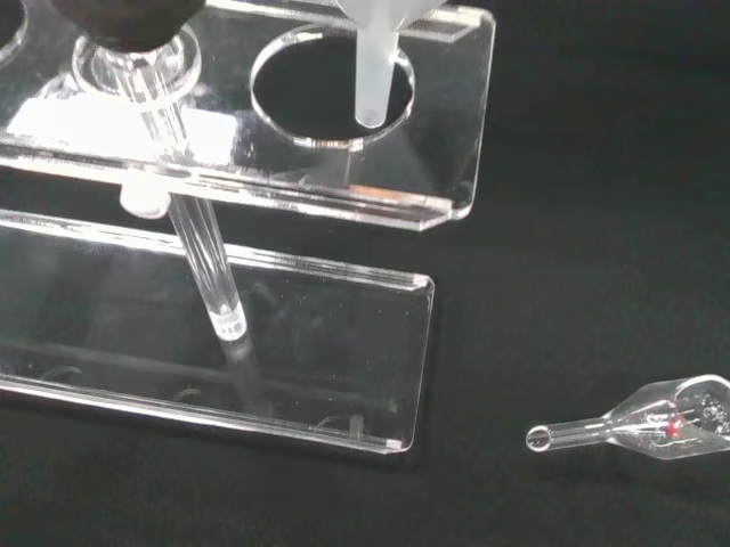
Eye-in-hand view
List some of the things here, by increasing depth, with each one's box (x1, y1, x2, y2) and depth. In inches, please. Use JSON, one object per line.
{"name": "clear acrylic rack", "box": [0, 0, 494, 230], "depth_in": 7.2}
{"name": "clear glass tube", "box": [94, 39, 248, 341], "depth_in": 7.7}
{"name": "clear glass tube", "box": [526, 375, 730, 459], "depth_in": 12.8}
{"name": "clear acrylic rack", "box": [0, 210, 433, 454], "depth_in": 14.1}

